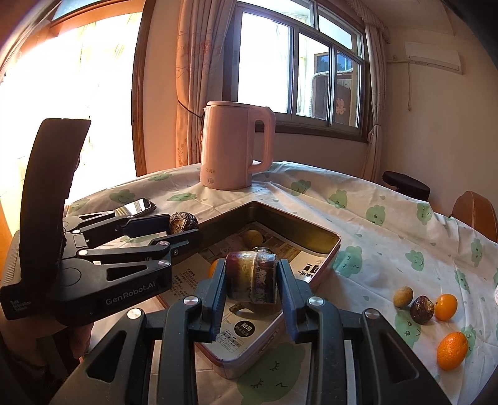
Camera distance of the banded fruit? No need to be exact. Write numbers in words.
four inches

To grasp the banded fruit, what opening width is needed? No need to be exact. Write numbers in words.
one inch

